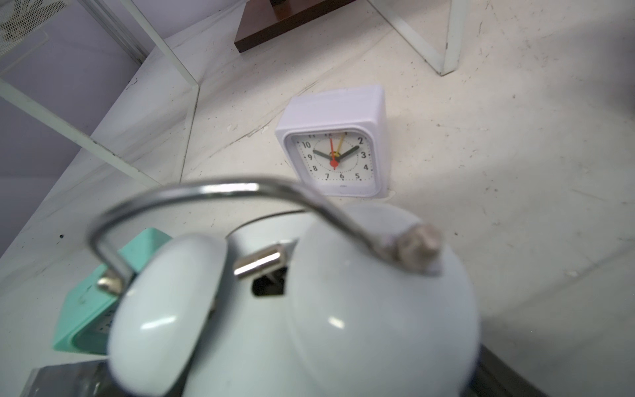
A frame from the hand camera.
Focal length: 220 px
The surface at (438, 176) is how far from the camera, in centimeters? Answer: ~14.8 centimeters
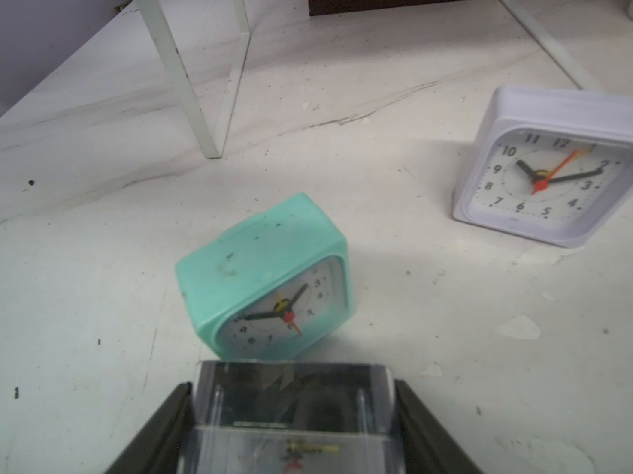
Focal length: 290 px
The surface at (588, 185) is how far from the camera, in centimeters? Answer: ~13.7 centimeters
